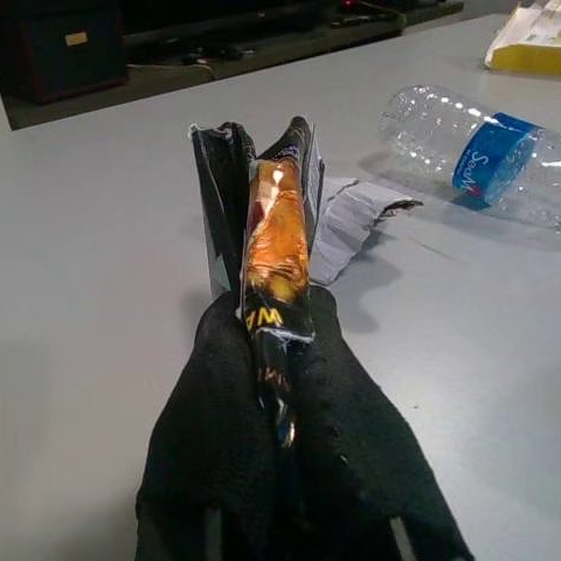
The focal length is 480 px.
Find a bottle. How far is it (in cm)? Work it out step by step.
Location: (500, 165)
Endpoints: (476, 201), (509, 116)
Apparent size = sqrt((509 - 476)^2 + (201 - 116)^2) = 91 px
Physical size ≈ 5.4 cm
Depth = focal length * physical size / apparent size = 480 * 5.4 / 91 = 28.5 cm
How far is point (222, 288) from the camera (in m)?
0.119
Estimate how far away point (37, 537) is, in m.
0.155
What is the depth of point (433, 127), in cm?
32.0
